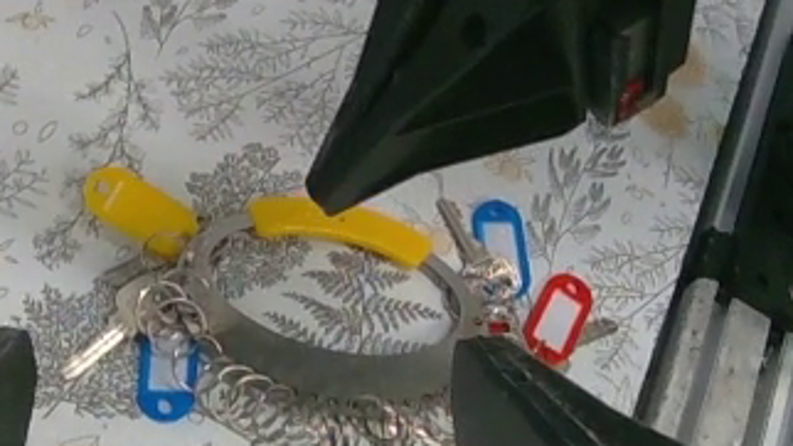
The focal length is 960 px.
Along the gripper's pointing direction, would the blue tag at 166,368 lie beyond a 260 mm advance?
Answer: no
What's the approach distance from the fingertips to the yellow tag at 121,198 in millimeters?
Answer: 175
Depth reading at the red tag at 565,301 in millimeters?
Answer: 425
